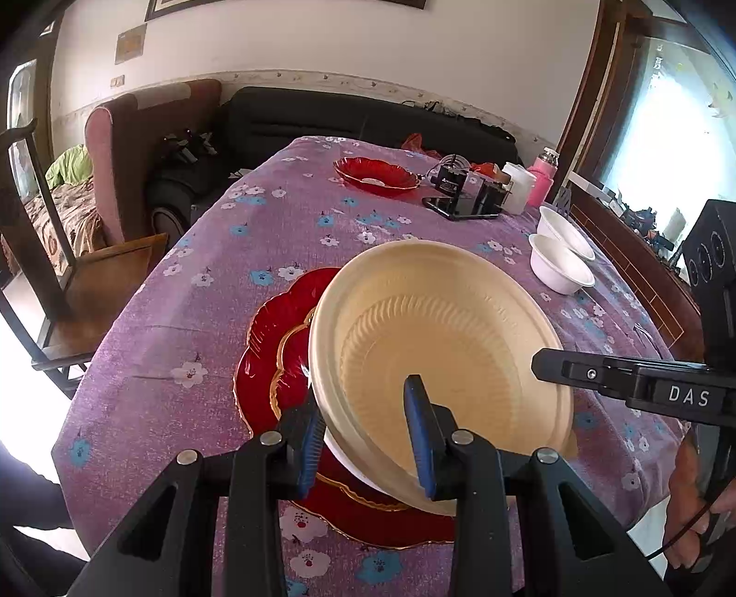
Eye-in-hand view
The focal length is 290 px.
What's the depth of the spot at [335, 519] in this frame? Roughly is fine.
0.10 m
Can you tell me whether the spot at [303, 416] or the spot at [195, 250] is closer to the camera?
The spot at [303, 416]
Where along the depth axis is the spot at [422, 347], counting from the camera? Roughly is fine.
0.17 m
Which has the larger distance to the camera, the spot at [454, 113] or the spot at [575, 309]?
The spot at [454, 113]
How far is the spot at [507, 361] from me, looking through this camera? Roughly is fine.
0.16 m
